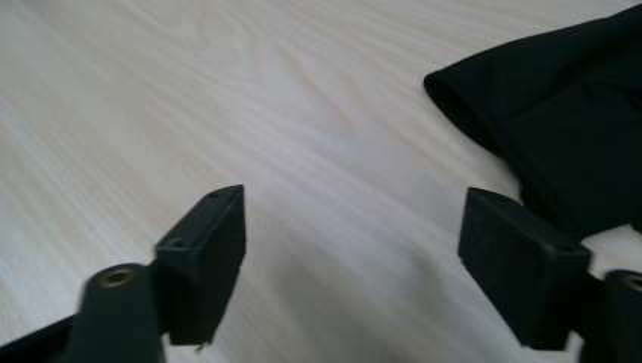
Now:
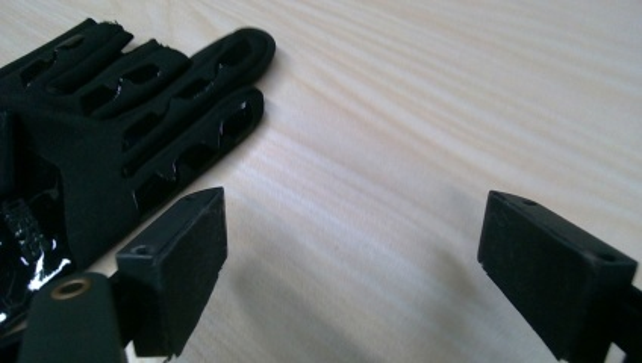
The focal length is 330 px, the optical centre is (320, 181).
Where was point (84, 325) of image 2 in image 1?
on the gripper
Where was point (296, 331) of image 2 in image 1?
out of view
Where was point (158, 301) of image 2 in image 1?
on the gripper
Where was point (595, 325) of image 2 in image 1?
on the gripper
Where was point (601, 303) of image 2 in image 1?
on the gripper
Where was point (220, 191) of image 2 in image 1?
on the gripper
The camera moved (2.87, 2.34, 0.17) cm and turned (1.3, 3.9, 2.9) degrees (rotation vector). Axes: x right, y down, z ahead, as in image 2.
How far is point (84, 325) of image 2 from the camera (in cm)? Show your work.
Match in image 1: it moves with the camera, so can't triangulate
Depth by eye ≈ 5.0 cm
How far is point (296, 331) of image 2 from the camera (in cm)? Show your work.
Match in image 1: out of view, so can't triangulate
Depth by eye ≈ 10.1 cm
